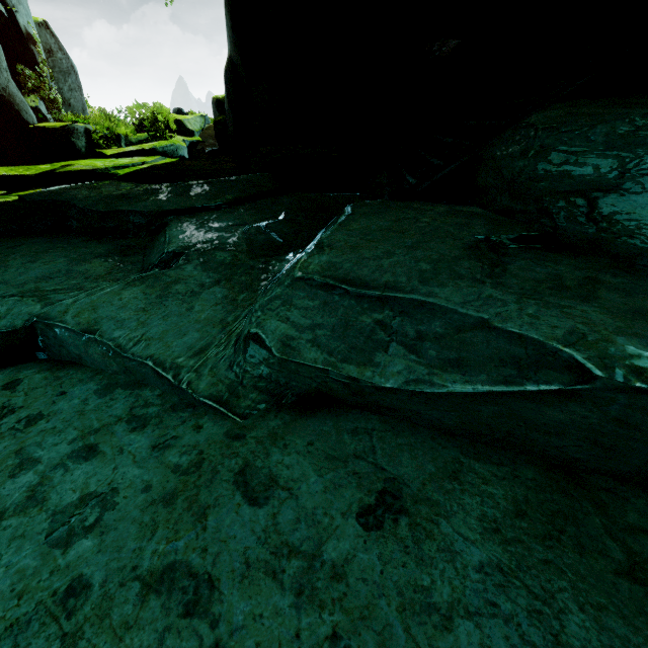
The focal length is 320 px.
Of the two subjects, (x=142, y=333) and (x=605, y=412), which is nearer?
(x=605, y=412)

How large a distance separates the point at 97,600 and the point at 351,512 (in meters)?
0.94

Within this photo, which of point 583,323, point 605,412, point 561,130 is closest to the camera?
point 605,412

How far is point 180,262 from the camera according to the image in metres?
3.22

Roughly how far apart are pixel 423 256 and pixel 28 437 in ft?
8.71

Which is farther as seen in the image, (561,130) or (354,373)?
(561,130)

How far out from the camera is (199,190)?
559cm

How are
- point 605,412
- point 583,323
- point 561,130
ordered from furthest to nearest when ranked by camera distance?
point 561,130 > point 583,323 > point 605,412

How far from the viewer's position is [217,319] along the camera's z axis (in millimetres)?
2479

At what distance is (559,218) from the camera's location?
2.40 metres

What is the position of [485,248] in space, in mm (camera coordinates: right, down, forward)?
(1168, -546, 2344)

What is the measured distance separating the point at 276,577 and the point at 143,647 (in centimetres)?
44

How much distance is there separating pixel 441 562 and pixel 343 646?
419 mm

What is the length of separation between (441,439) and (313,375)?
735 mm

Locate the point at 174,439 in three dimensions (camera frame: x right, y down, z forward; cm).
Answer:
(-78, 60, 169)

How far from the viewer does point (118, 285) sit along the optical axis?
9.66ft

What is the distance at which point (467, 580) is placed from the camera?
1.11 m

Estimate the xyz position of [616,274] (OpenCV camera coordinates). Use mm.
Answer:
(1734, -291, 1923)

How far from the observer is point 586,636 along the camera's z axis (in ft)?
3.21

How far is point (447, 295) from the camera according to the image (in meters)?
1.83

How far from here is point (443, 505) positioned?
1.33m

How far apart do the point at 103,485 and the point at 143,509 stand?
277 millimetres

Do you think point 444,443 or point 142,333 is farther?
point 142,333
